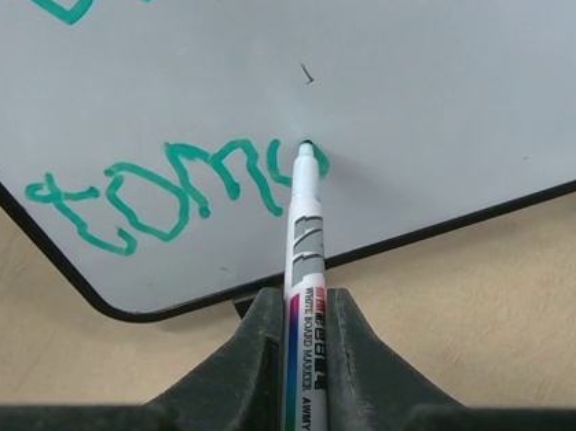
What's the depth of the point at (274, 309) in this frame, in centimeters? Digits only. 12.6
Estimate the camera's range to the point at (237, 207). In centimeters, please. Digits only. 21.3
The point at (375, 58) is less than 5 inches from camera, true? Nope.
